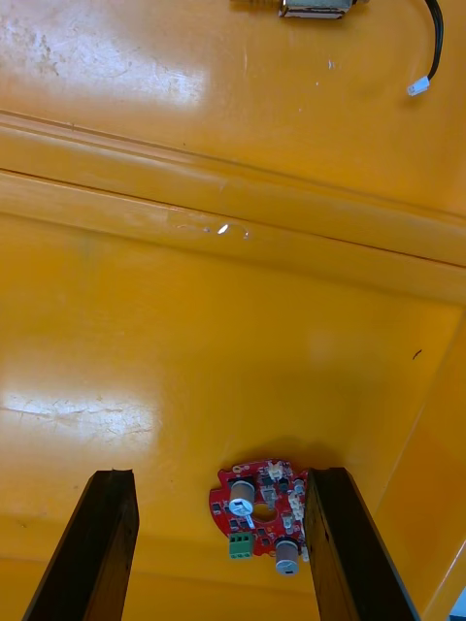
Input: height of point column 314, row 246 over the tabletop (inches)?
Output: 2.5 inches
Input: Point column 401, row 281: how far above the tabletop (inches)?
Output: 2.5 inches
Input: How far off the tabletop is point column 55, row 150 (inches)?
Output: 2.5 inches
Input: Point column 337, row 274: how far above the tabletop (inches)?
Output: 2.5 inches
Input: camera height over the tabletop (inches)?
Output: 8.2 inches
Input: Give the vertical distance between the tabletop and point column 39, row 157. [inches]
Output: 2.5 inches
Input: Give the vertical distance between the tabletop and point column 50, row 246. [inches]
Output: 0.0 inches
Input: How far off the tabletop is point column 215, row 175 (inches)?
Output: 2.5 inches
